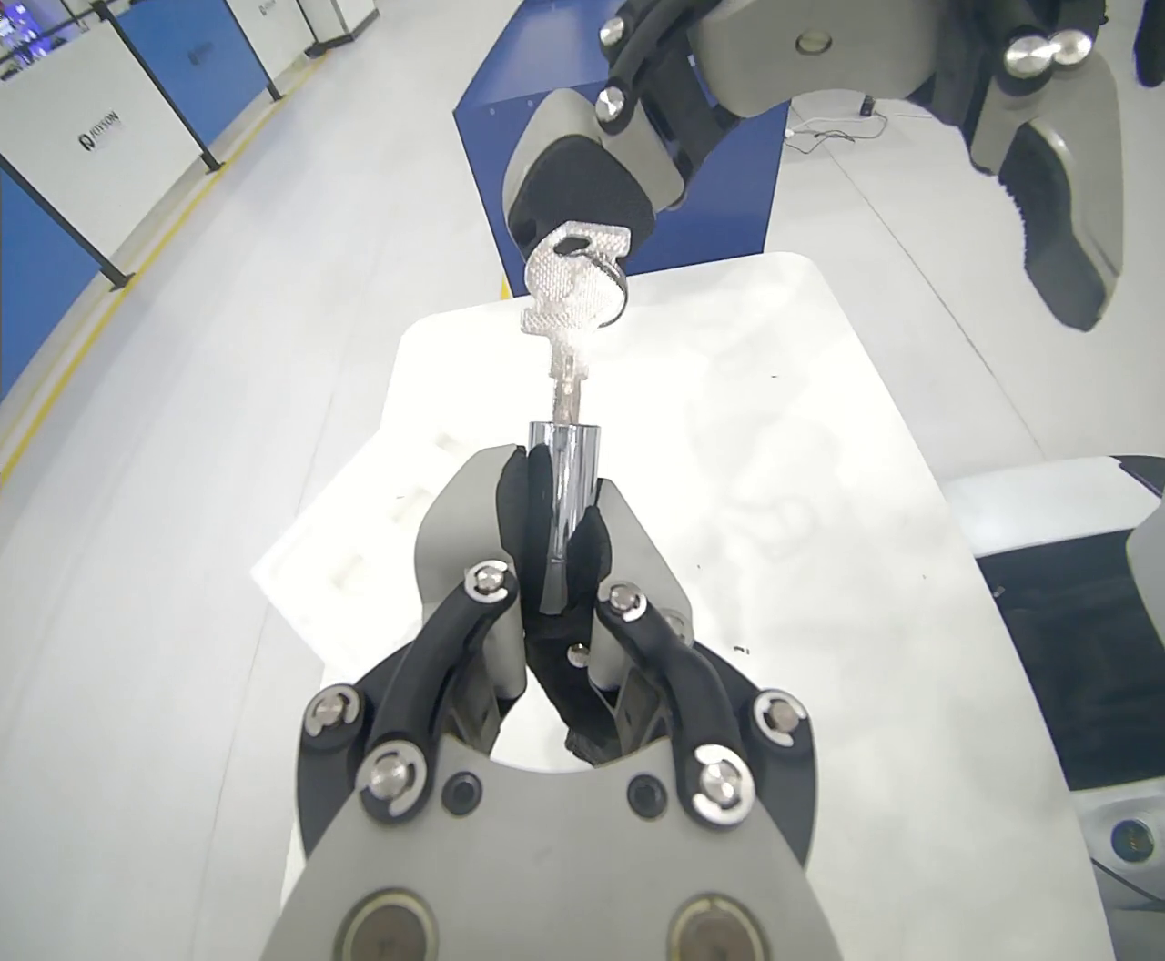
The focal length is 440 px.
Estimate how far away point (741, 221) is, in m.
0.606
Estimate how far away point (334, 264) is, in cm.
201.5
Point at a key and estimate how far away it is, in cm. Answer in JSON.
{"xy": [573, 282], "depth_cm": 11.6}
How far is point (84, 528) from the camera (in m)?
1.498
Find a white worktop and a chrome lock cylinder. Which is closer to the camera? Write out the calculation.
White worktop: pixel (819, 547), depth: about 38.6 cm
Chrome lock cylinder: pixel (566, 474), depth: about 10.7 cm
Comparison: 10.7 < 38.6
Closer to the camera: chrome lock cylinder
